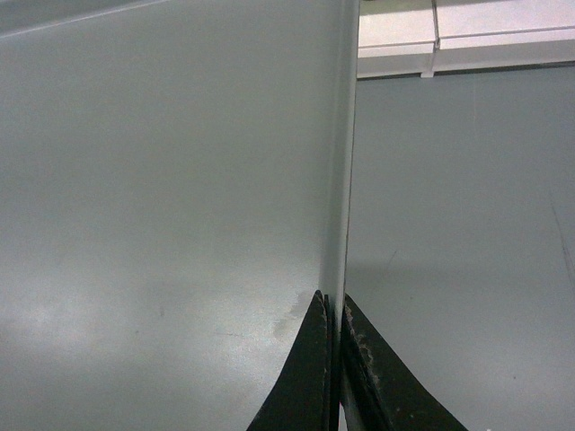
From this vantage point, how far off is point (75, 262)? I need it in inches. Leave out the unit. 5.3
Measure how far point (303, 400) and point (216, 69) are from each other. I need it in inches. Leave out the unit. 5.5
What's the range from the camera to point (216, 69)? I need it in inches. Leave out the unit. 6.2
